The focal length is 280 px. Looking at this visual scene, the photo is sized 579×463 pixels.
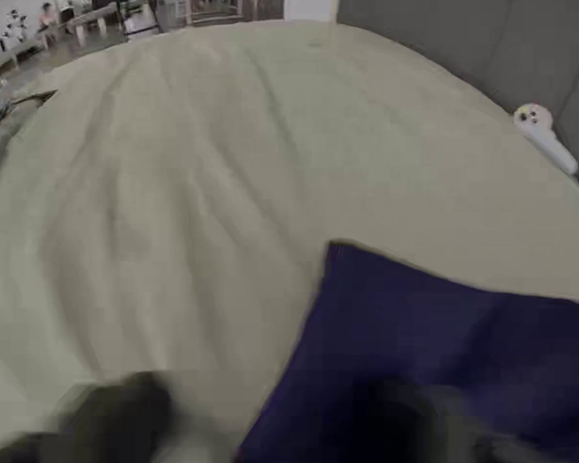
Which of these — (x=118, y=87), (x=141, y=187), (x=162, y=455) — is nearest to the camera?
(x=162, y=455)

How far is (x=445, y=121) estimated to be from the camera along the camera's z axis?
277mm

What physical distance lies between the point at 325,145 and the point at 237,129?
6.8 cm

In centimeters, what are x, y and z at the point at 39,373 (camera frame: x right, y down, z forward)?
(-11.9, 6.5, 8.2)

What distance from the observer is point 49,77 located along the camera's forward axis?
316 mm

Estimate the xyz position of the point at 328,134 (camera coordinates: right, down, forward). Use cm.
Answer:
(3.2, -7.8, 21.2)

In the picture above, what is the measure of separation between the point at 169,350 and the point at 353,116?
0.769 ft

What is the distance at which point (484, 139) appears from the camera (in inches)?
10.84

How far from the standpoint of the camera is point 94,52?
1.295ft

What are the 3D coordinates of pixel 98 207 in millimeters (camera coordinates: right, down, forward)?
(-118, -18, 144)

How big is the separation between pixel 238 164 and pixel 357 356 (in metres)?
0.134

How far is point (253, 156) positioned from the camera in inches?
7.22

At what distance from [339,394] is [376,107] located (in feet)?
0.862

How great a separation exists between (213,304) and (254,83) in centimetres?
23.5

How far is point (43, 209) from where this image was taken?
0.454 ft

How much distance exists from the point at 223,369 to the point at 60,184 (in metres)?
0.176

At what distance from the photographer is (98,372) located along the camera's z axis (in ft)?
0.298

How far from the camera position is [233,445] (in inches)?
3.33

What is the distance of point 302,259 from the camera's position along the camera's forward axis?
13.9cm

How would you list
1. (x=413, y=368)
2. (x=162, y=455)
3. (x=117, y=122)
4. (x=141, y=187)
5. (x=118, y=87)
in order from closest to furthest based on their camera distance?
1. (x=162, y=455)
2. (x=413, y=368)
3. (x=141, y=187)
4. (x=117, y=122)
5. (x=118, y=87)

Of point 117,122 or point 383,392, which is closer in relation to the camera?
point 383,392

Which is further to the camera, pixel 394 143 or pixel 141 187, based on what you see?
pixel 394 143

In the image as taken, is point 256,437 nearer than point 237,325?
Yes
